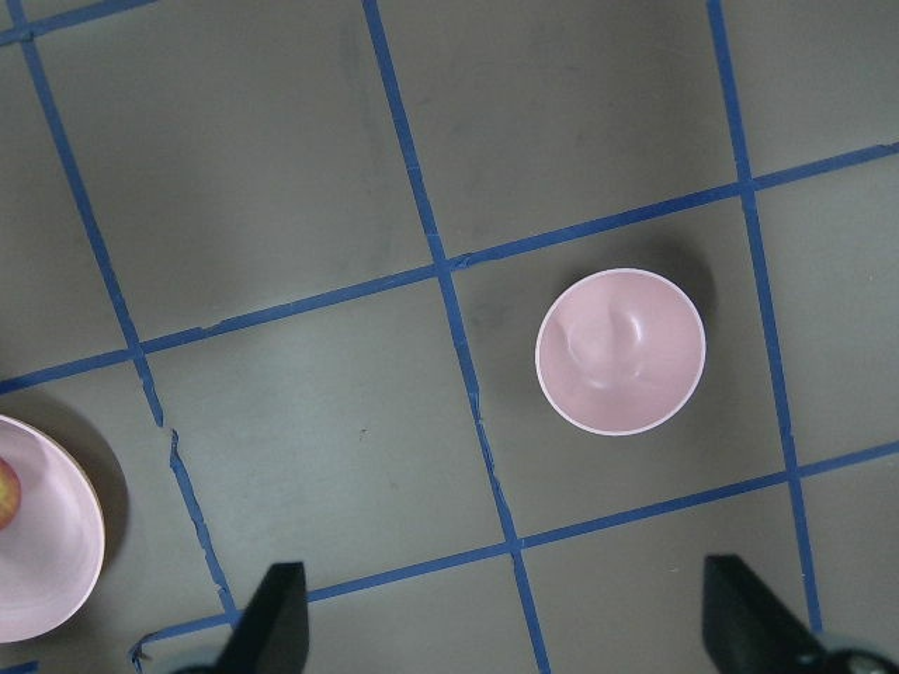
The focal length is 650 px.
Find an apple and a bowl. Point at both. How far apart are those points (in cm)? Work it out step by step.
Apple: at (10, 487), depth ≈ 50.0 cm
Bowl: at (620, 357), depth ≈ 51.0 cm
Offset across the image ≈ 48.2 cm
Depth offset = 51.0 - 50.0 = 1.0 cm
Total distance = √(offset across the image² + depth offset²) = √(48.2² + 1.0²) = 48.2 cm
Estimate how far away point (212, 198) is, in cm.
48.3
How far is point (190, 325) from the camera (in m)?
0.50
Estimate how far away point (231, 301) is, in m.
0.50
